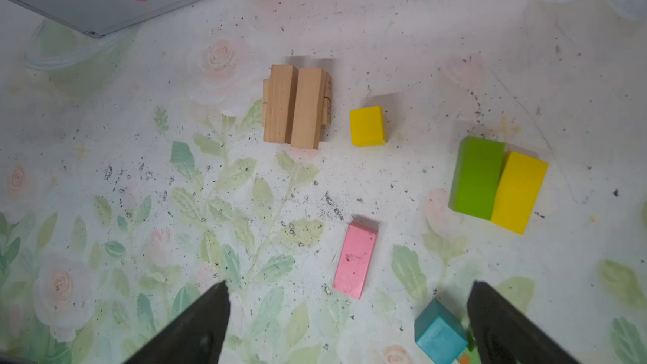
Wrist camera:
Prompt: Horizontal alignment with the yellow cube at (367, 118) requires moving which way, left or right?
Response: Right.

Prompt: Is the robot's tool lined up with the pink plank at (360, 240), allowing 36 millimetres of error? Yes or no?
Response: No.

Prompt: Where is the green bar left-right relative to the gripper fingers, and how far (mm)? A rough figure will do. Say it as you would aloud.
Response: One hundred nine millimetres to the right.

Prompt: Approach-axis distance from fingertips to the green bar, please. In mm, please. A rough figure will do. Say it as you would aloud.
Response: One hundred seventeen millimetres.

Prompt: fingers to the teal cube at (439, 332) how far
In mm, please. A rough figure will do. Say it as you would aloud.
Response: One hundred fifty-seven millimetres.

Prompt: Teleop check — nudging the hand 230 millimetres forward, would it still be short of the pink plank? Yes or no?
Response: No.

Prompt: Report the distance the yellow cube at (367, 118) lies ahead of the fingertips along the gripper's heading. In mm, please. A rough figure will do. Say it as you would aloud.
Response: One hundred fifty-six millimetres.

